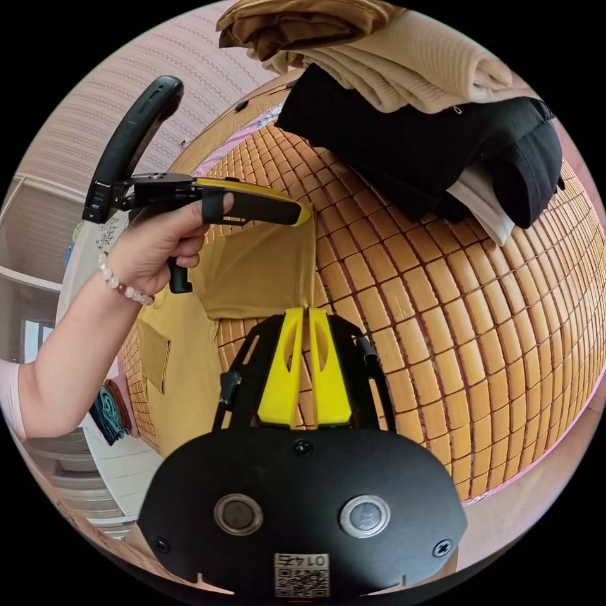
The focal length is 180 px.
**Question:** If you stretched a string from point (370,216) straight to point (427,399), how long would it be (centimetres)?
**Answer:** The segment joining point (370,216) and point (427,399) has a length of 19.1 centimetres.

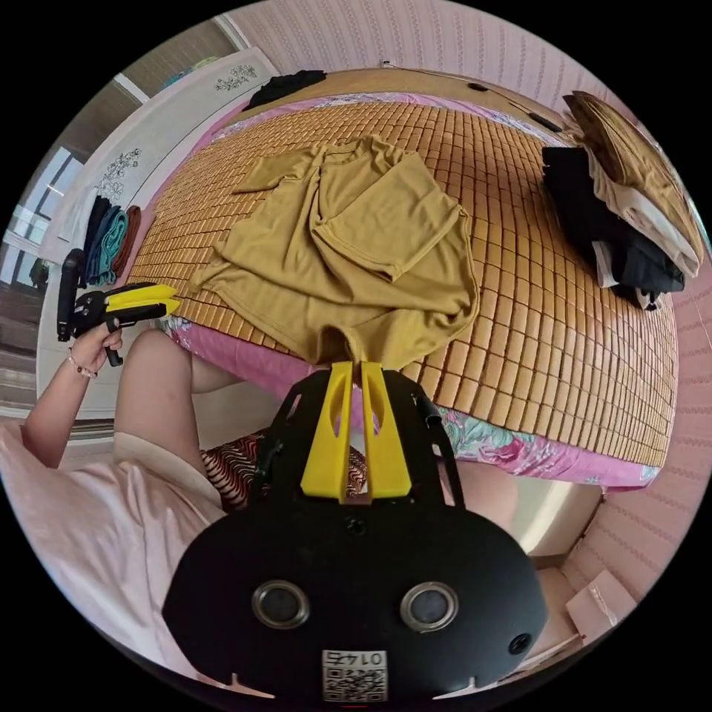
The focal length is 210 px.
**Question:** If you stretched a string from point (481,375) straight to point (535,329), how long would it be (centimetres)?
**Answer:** The segment joining point (481,375) and point (535,329) has a length of 10.1 centimetres.

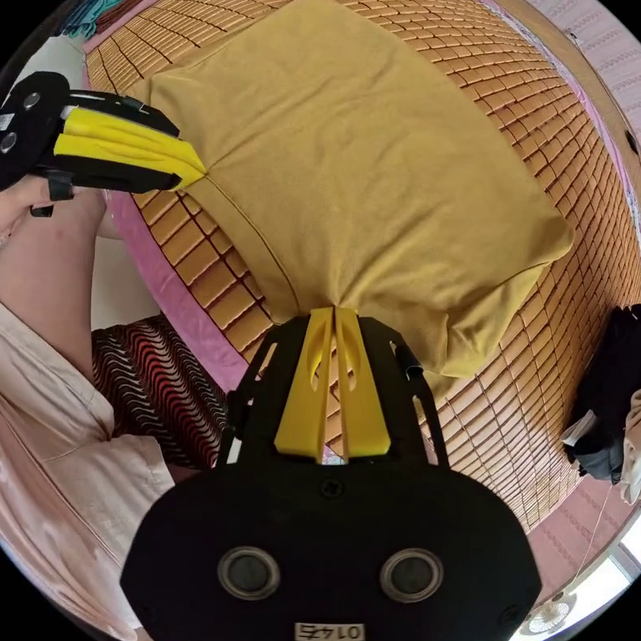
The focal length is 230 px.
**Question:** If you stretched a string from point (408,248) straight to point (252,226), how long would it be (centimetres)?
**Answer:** The segment joining point (408,248) and point (252,226) has a length of 10.0 centimetres.

